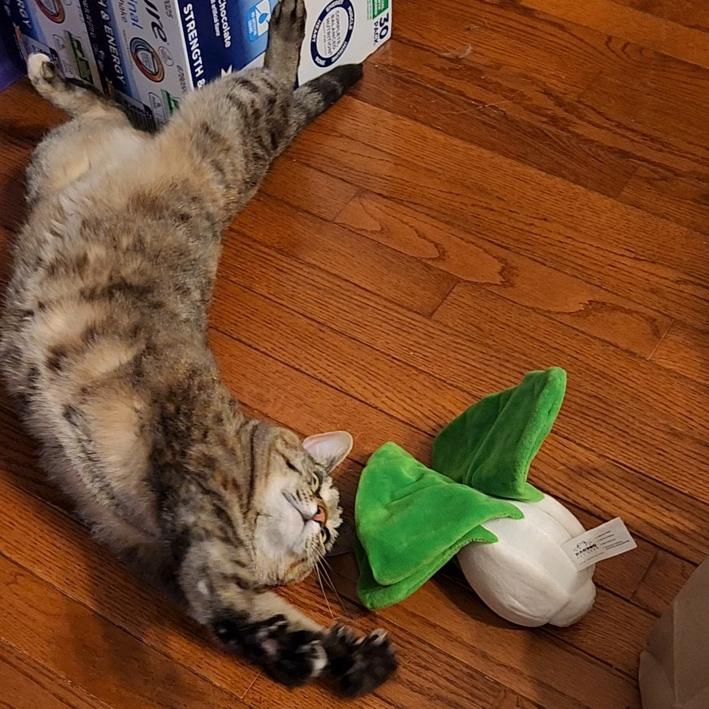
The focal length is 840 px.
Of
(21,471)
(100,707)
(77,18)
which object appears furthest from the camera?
(77,18)

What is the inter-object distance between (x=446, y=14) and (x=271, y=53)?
1.92 feet

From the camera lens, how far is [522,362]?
4.86ft

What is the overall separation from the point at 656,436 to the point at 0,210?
1317 millimetres

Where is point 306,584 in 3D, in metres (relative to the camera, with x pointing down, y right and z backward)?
(0.35, -0.07, -1.27)

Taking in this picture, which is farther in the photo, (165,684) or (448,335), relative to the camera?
(448,335)

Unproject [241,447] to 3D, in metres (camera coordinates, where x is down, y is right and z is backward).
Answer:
(0.13, -0.16, -1.20)

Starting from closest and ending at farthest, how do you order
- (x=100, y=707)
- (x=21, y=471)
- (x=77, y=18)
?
(x=100, y=707) → (x=21, y=471) → (x=77, y=18)

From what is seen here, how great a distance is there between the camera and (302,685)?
1.13 m

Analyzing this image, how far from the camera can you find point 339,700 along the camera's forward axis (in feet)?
3.82

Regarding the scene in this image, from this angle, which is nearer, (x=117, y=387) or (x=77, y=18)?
(x=117, y=387)

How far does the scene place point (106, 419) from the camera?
4.00 ft

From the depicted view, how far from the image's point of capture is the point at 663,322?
4.98ft

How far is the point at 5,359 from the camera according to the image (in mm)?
1356

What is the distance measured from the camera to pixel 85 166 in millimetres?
1569

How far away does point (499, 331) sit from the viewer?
1518mm

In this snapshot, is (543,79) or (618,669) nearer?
(618,669)

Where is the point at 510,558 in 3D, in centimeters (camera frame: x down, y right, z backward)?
(27, 21, -112)

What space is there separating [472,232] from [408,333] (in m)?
0.27

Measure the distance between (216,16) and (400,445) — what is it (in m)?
0.87

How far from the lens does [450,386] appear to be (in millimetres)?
1463

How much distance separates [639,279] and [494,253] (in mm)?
273

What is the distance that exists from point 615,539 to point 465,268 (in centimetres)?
63
